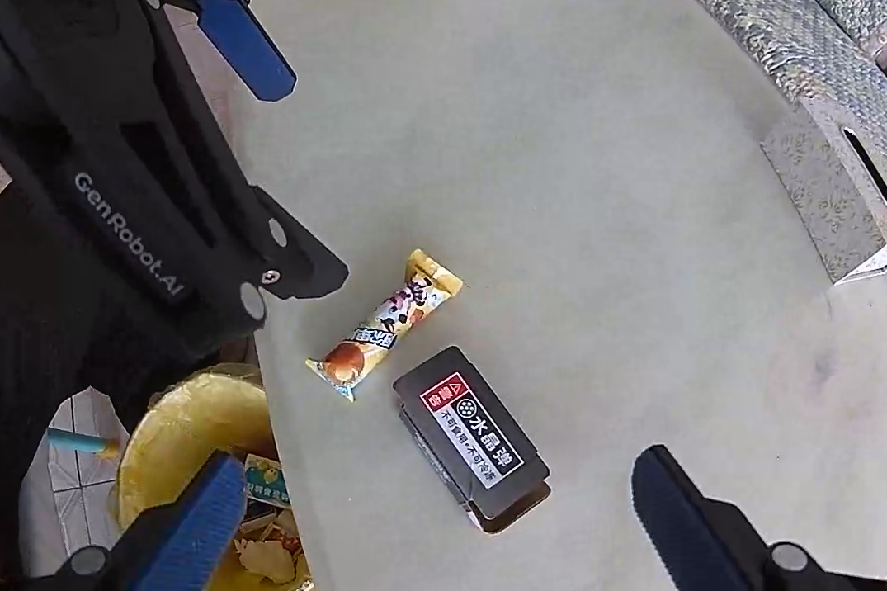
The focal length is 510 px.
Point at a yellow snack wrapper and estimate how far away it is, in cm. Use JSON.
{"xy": [431, 284], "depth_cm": 33.1}
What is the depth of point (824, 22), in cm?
84.6
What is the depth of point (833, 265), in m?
0.403
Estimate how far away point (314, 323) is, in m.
0.336
